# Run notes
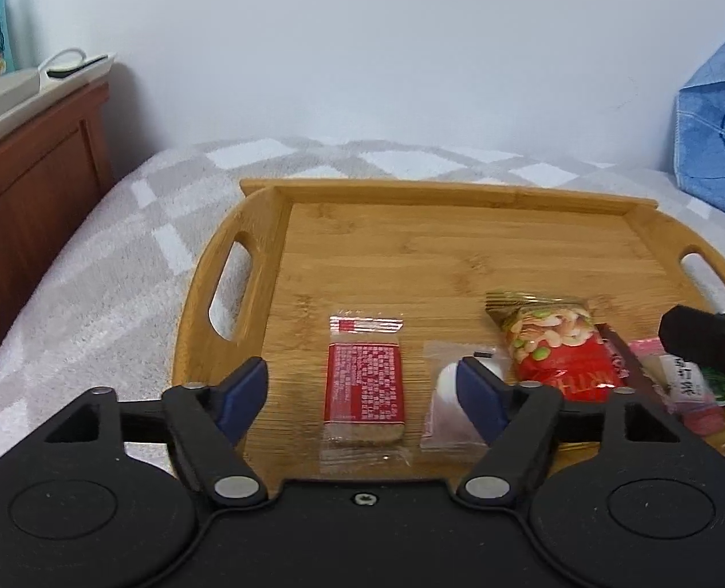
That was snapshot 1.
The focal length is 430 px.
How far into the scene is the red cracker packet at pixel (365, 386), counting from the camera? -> approximately 7.7in
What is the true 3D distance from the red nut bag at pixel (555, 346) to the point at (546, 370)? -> approximately 0.5in
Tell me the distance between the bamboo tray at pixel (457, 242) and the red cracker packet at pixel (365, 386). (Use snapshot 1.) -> approximately 5.7in
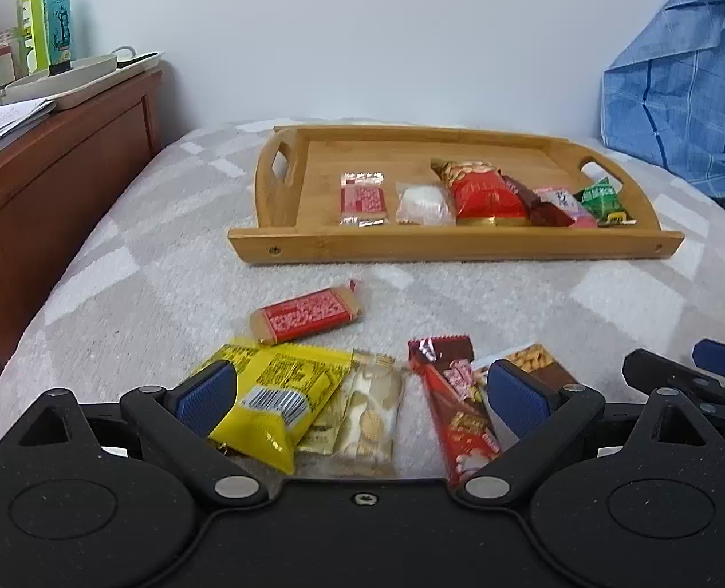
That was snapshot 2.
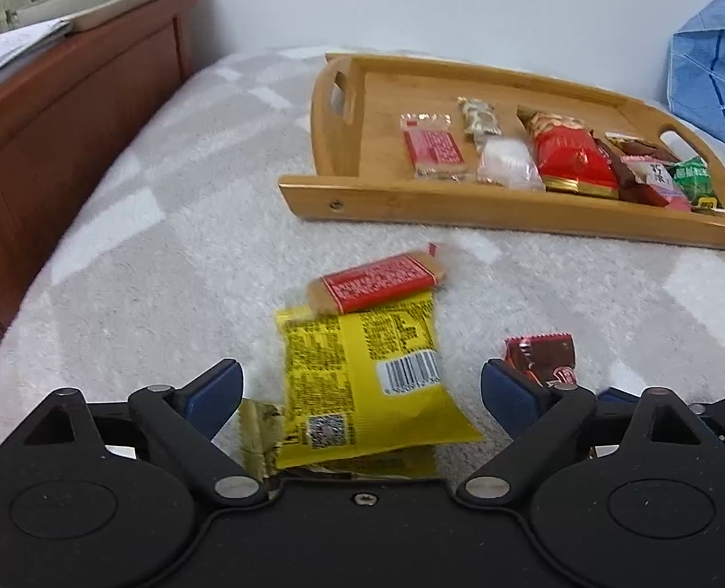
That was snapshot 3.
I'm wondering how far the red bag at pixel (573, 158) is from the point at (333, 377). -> approximately 8.2in
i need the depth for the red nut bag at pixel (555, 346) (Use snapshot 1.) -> approximately 7.1in
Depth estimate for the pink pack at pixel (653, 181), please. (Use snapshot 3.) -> approximately 9.7in
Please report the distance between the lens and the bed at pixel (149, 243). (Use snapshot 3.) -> approximately 9.6in
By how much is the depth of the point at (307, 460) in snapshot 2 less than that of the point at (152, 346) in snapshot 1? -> 1.7in
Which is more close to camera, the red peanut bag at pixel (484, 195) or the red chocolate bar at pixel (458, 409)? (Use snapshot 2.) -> the red chocolate bar
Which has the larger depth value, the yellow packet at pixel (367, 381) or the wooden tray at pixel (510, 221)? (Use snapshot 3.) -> the wooden tray
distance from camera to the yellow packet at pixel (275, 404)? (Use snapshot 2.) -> approximately 7.4in
